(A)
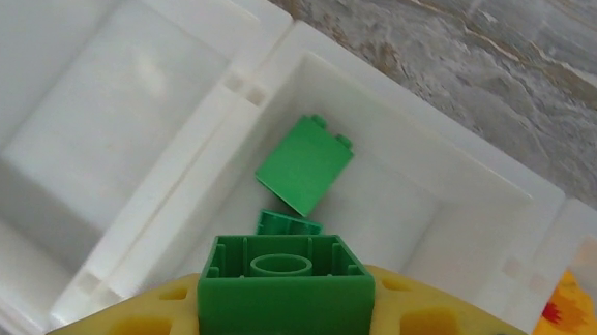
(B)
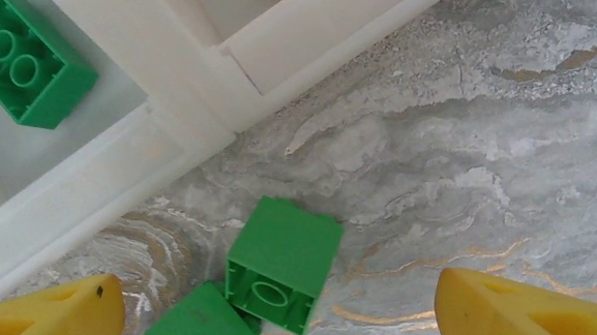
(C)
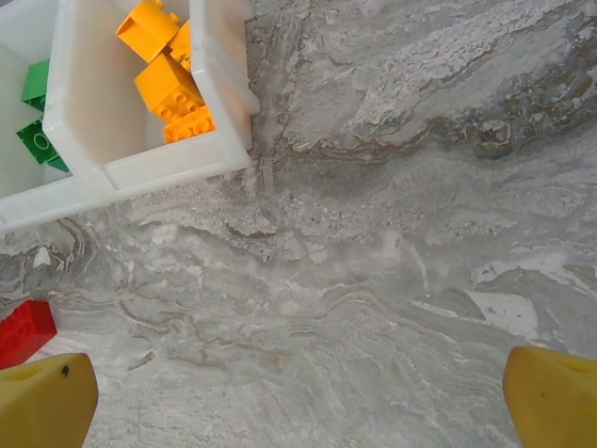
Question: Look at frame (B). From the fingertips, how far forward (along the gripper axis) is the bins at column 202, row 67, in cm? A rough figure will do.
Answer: roughly 4cm

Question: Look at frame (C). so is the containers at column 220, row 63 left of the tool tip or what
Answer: yep

